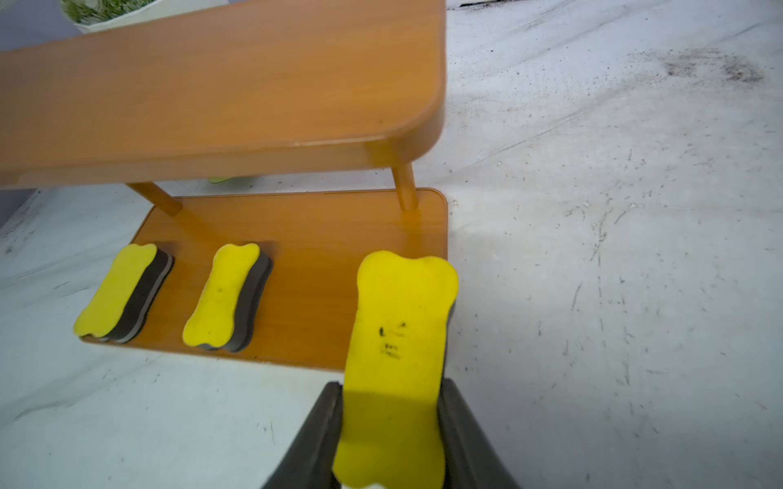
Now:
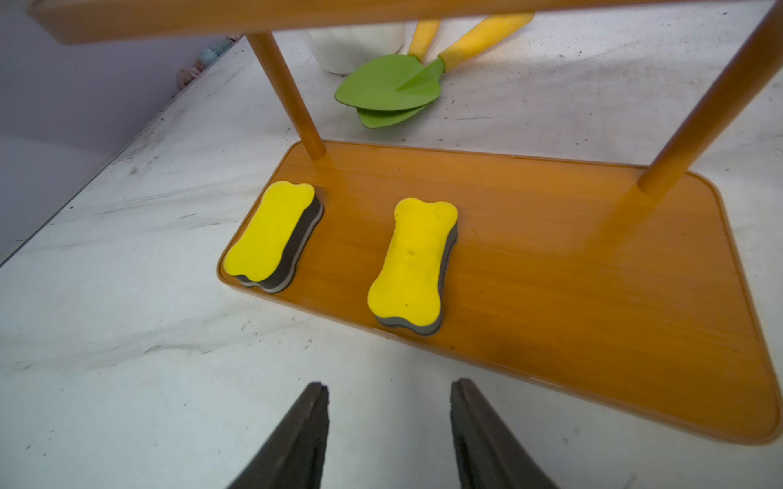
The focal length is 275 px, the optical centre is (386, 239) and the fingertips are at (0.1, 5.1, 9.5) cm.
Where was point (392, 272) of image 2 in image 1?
[204, 308]
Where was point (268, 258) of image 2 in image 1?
[111, 315]
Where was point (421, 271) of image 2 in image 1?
[224, 304]
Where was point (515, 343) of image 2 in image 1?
[299, 343]
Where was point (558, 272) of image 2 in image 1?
[336, 282]
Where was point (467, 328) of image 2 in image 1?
[268, 338]
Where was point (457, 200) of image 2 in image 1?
[276, 236]
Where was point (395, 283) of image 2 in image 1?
[204, 317]
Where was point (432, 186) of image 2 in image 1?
[260, 227]
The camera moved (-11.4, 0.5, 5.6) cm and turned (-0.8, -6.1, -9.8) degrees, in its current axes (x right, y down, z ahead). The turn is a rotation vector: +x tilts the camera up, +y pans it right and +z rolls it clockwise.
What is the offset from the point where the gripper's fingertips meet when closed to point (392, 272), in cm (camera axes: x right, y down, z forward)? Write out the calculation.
Match in image 1: (204, 308)
Lens distortion: small
Corrected for the turn = (204, 308) rotated by (0.8, 6.1, 9.8) degrees = (236, 272)
Shift in x = 236 - 392 = -156 px
Pixels from centre = 236 - 386 = -150 px
Depth = (focal length · move right - pixels from centre · move ahead) / shift = (275 · (-11.4) - (-150) · 5.6) / (-156) = (-3135 - (-840)) / (-156) = -2295 / (-156) = 14.7 cm
Right of the camera ≈ 0.3 cm
Down from the camera ≈ 1.6 cm
From the fingertips = (right, down, depth) - fingertips = (0.3, 1.6, 14.7) - (0.1, 5.1, 9.5) = (0.2, -3.5, 5.2) cm
If I closed now, would that point be between the fingertips? no
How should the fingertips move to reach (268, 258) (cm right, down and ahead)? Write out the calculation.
Match in image 1: (111, 315)
Lens distortion: small
Corrected for the turn = (111, 315) rotated by (0.8, 6.1, 9.8) degrees = (157, 263)
Shift in x = 157 - 268 = -111 px
Pixels from centre = 157 - 386 = -229 px
Depth = (focal length · move right - pixels from centre · move ahead) / shift = (275 · (-11.4) - (-229) · 5.6) / (-111) = (-3135 - (-1282.4)) / (-111) = -1852.6 / (-111) = 16.7 cm
Right of the camera = (x - centre x) · depth / focal length = (268 - 386) · 16.7 / 275 = -7.2 cm
Down from the camera = (y - centre y) · depth / focal length = (258 - 239) · 16.7 / 275 = 1.2 cm
From the fingertips = (right, down, depth) - fingertips = (-7.2, 1.2, 16.7) - (0.1, 5.1, 9.5) = (-7.3, -3.9, 7.2) cm
If I closed now, would that point be between the fingertips? no
